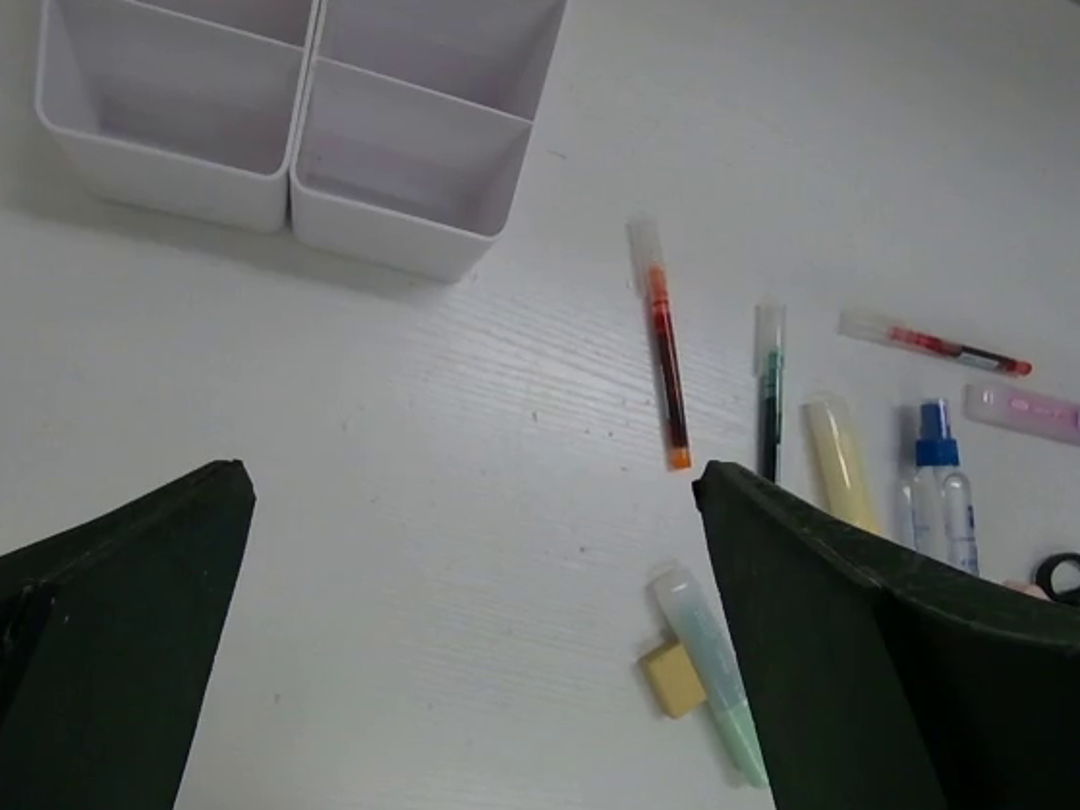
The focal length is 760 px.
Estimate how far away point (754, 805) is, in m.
0.40
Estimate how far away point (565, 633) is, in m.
0.38
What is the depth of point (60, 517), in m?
0.33
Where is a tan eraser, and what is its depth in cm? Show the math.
Pixel: (667, 673)
Opposite edges: (656, 647), (687, 711)
Size in pixels = √((687 − 656)² + (711 − 647)²) = 71 px
Physical size ≈ 3.6 cm
Depth = focal length × physical size / size in pixels = 760 × 3.6 / 71 = 38.5 cm
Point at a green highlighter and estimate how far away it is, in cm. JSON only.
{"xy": [711, 673], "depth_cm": 38.9}
